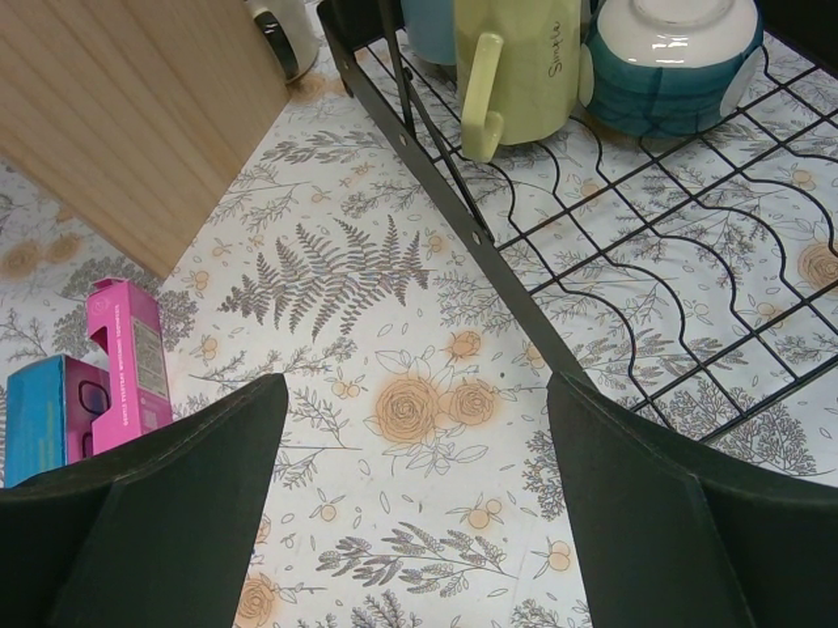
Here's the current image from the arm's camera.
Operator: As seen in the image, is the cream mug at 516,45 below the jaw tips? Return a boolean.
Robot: false
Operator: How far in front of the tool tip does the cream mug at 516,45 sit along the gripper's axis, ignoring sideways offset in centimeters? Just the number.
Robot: 23.1
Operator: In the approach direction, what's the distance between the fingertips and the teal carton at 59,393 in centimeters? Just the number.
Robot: 8.5
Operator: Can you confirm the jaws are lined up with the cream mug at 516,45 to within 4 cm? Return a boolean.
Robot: false
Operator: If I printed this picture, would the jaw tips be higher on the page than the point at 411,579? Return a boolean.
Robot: true
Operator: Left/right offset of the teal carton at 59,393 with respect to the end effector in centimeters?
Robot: left: 22.2
